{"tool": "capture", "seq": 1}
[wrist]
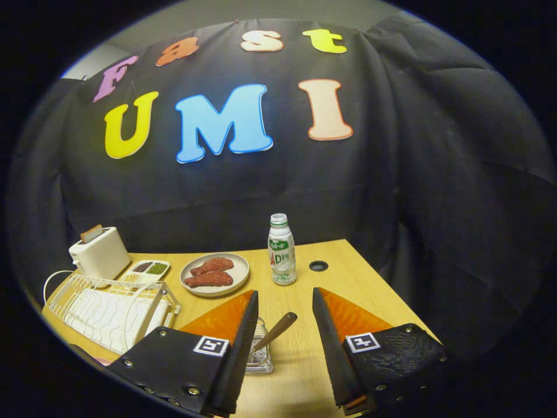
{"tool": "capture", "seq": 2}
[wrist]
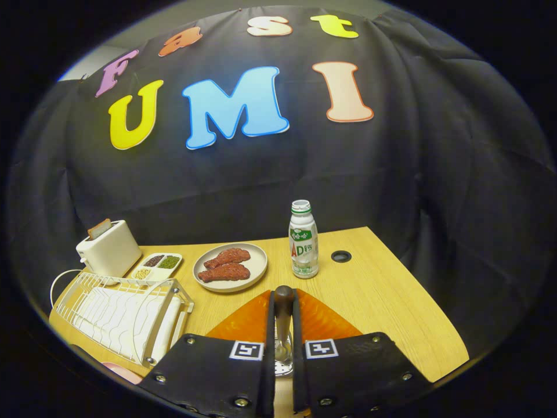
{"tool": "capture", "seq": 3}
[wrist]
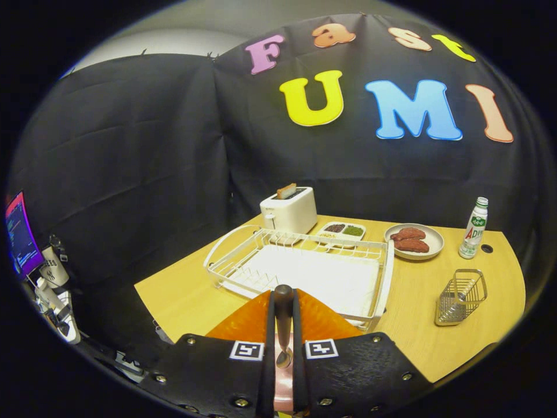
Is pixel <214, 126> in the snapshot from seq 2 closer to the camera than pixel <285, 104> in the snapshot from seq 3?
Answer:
Yep
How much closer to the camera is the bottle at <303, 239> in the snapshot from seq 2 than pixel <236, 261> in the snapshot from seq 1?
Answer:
18.5 centimetres
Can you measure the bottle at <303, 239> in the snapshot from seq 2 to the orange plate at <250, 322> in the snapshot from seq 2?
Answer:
Around 30.0 centimetres
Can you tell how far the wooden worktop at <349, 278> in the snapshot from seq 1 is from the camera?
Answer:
Around 45.0 centimetres
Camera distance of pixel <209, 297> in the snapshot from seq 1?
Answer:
Around 40.5 centimetres
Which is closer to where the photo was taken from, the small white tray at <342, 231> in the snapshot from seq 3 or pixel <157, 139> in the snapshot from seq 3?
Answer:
The small white tray at <342, 231> in the snapshot from seq 3
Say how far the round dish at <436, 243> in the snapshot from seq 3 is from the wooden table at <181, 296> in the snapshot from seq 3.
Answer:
Around 79.0 centimetres
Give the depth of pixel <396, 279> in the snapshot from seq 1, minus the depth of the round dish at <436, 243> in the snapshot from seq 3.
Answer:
23.5 centimetres
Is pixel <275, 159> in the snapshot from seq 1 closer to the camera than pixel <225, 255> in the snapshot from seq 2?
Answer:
Nope
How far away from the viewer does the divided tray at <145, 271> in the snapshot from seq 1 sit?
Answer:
Around 49.2 centimetres
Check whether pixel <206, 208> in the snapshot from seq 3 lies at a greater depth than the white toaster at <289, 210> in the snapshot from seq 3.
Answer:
Yep
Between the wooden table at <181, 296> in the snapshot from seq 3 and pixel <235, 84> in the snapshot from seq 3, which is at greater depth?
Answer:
Pixel <235, 84> in the snapshot from seq 3
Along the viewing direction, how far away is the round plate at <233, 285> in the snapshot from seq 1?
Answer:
Around 42.3 centimetres
